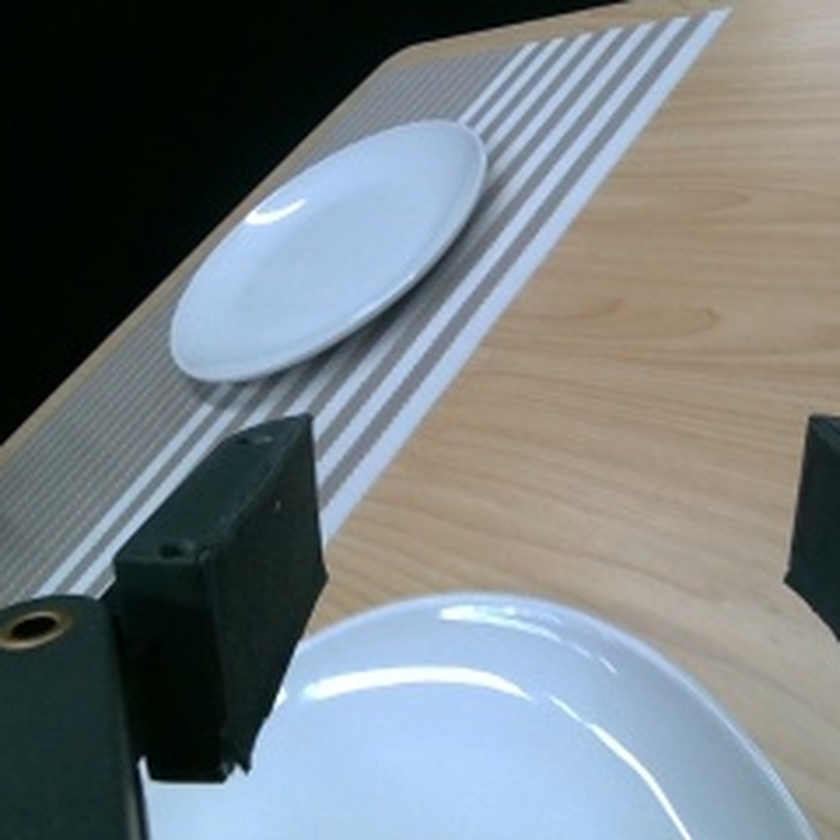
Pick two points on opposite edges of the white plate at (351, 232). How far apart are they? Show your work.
Physical span ~ 20.0 cm
Edge pixels: (172, 355), (483, 147)
Apparent span = sqrt((483 - 172)**2 + (355 - 147)**2) = 374 px
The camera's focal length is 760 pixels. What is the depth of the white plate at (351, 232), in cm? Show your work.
Distance = focal length * physical span / apparent span = 760 * 20.0 / 374 = 40.6 cm
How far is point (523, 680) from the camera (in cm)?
19.1
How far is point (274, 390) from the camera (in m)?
0.369
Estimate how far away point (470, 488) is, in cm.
26.6
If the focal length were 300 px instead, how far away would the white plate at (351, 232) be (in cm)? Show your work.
Distance = focal length * physical span / apparent span = 300 * 20.0 / 374 = 16.0 cm
